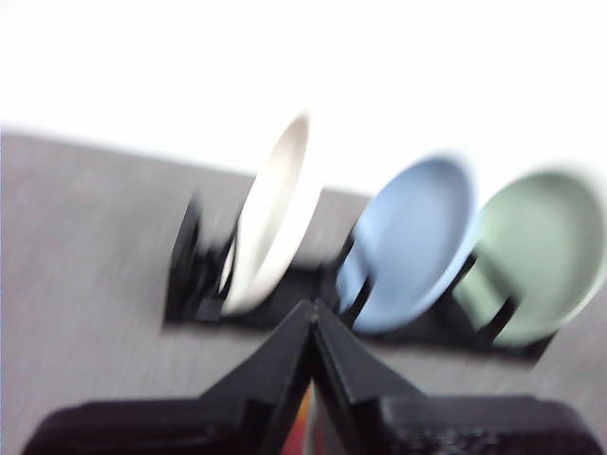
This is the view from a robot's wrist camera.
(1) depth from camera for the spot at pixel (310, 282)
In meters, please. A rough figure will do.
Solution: 0.50 m
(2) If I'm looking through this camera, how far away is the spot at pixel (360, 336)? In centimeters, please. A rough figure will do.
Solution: 44 cm
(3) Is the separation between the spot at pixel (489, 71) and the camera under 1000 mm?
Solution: yes
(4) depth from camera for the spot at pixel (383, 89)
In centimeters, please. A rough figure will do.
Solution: 72 cm
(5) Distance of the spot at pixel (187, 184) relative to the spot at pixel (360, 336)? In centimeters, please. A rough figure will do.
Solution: 37 cm
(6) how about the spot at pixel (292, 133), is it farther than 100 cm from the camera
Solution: no
